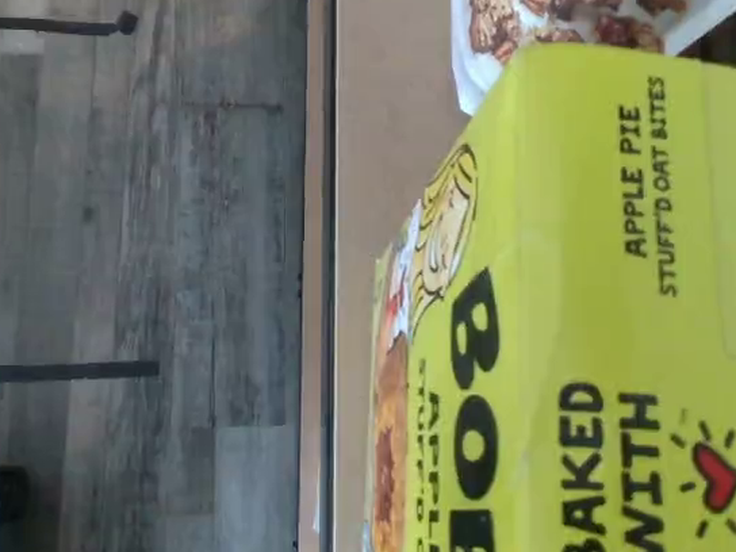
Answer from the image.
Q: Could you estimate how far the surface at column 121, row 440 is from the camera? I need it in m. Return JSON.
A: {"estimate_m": 0.964}
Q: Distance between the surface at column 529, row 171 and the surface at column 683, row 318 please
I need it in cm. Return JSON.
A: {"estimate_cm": 3.6}
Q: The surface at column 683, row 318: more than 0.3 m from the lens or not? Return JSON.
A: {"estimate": false}
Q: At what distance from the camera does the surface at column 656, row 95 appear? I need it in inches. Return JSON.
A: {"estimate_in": 5.9}
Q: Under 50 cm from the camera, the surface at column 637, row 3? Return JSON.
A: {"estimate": true}
